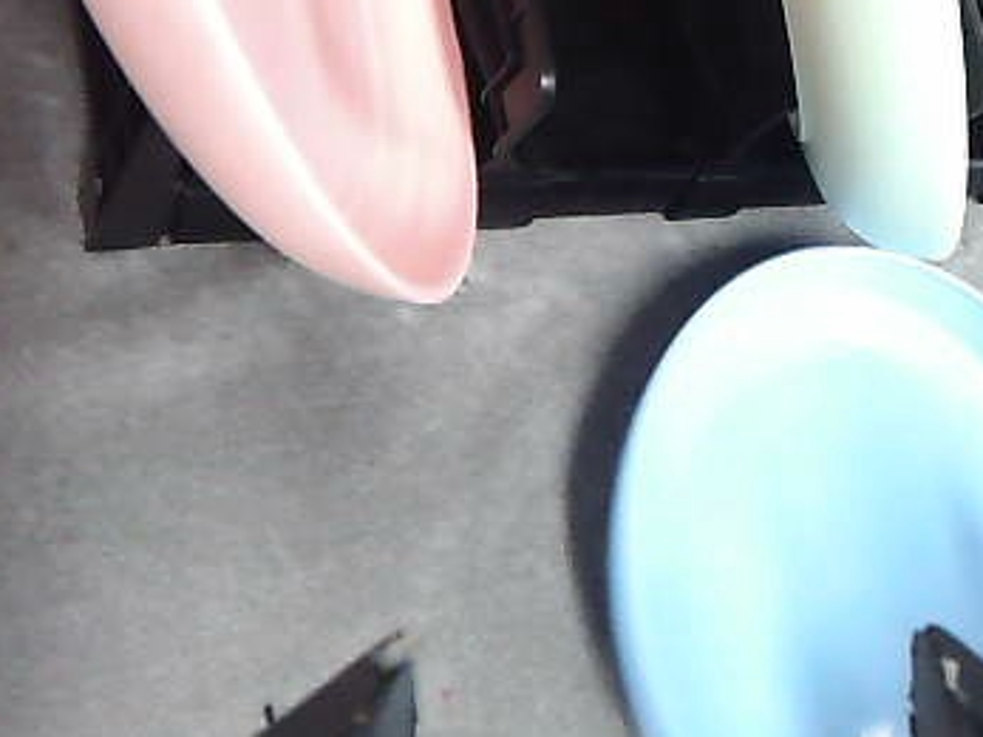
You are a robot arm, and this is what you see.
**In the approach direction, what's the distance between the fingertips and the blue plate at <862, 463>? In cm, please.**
About 26.1 centimetres.

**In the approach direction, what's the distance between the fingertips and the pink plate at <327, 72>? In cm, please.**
About 18.7 centimetres.

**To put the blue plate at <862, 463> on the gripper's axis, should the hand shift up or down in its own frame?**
To aim directly at the blue plate at <862, 463>, the end effector must shift, in its own frame, down.

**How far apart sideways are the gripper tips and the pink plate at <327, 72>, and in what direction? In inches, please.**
For the pink plate at <327, 72>: 3.0 inches to the left.

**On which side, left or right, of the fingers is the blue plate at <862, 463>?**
My answer: right.

